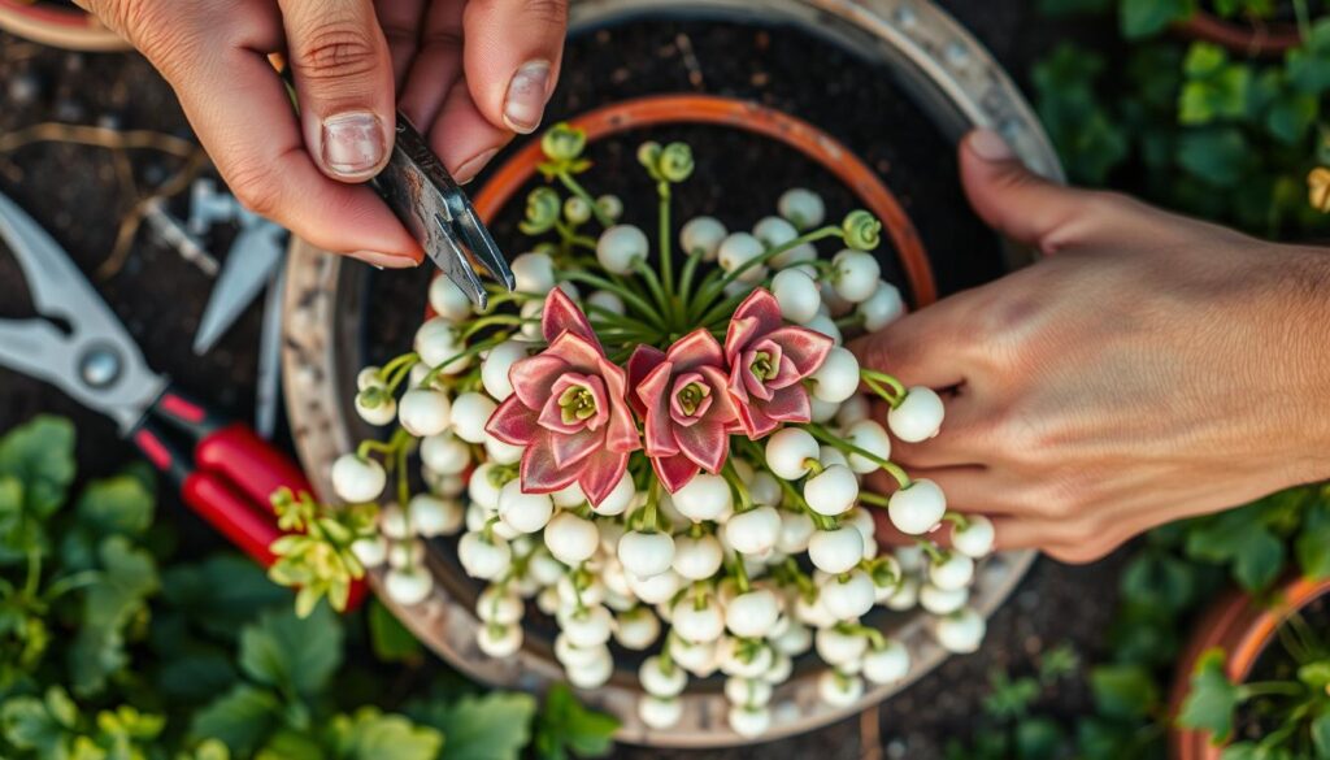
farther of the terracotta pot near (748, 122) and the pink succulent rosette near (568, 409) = terracotta pot
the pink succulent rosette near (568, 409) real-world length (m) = 0.048
